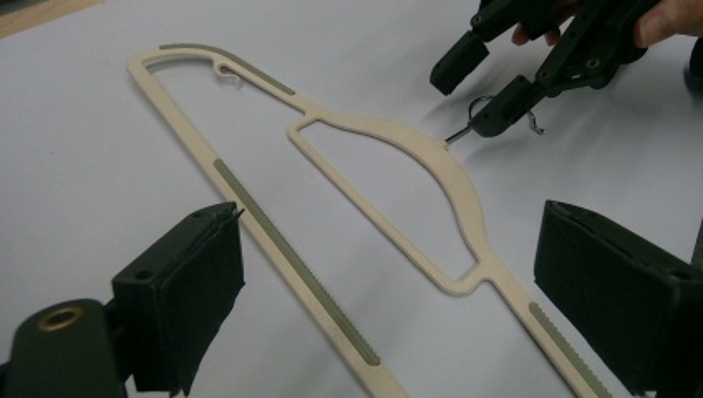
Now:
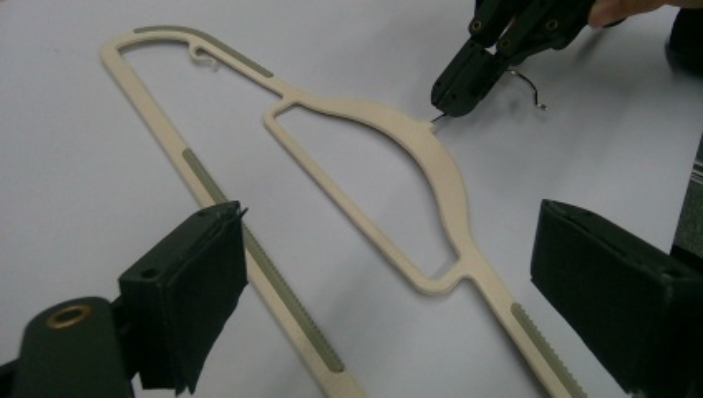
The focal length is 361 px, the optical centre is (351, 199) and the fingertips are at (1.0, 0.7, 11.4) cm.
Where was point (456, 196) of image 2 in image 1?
[474, 206]
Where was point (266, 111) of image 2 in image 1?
[289, 126]
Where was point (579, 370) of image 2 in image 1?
[598, 369]
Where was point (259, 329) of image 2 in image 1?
[286, 316]
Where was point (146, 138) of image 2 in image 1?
[177, 148]
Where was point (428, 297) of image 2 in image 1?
[454, 297]
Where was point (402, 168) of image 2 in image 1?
[419, 179]
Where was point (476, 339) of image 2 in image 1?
[501, 335]
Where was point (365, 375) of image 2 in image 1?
[397, 367]
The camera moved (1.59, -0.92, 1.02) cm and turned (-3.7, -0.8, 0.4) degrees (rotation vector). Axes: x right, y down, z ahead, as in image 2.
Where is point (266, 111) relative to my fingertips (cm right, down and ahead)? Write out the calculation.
Match in image 1: (289, 126)
Lens distortion: small
Without the rotation = (289, 126) rotated by (3.7, 0.8, -0.4) degrees = (293, 102)
Shift in x = 293 − 266 = 27 px
Pixels from centre = 293 − 351 = -58 px
Depth = (focal length × move right − pixels from centre × move ahead) ÷ shift = (361 × 1.59 − (-58) × 1.02) ÷ 27 = (573.99 − (-59.16)) ÷ 27 = 633.15 ÷ 27 = 23.4 cm
Right of the camera = (x − centre x) × depth ÷ focal length = (266 − 351) × 23.4 ÷ 361 = -5.5 cm
Down from the camera = (y − centre y) × depth ÷ focal length = (111 − 199) × 23.4 ÷ 361 = -5.7 cm
Offset = (right, down, depth) − fingertips = (-5.5, -5.7, 23.4) − (1.0, 0.7, 11.4) = (-6.5, -6.4, 12.0) cm
Between the fingers? no
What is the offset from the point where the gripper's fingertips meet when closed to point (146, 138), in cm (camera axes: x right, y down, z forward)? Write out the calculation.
Match in image 1: (177, 148)
Lens distortion: small
Without the rotation = (177, 148) rotated by (3.7, 0.8, -0.4) degrees = (181, 126)
Shift in x = 181 − 146 = 35 px
Pixels from centre = 181 − 351 = -170 px
Depth = (focal length × move right − pixels from centre × move ahead) ÷ shift = (361 × 1.59 − (-170) × 1.02) ÷ 35 = (573.99 − (-173.4)) ÷ 35 = 747.39 ÷ 35 = 21.4 cm
Right of the camera = (x − centre x) × depth ÷ focal length = (146 − 351) × 21.4 ÷ 361 = -12.2 cm
Down from the camera = (y − centre y) × depth ÷ focal length = (138 − 199) × 21.4 ÷ 361 = -3.6 cm
Offset = (right, down, depth) − fingertips = (-12.2, -3.6, 21.4) − (1.0, 0.7, 11.4) = (-13.2, -4.3, 10.0) cm
Between the fingers? no
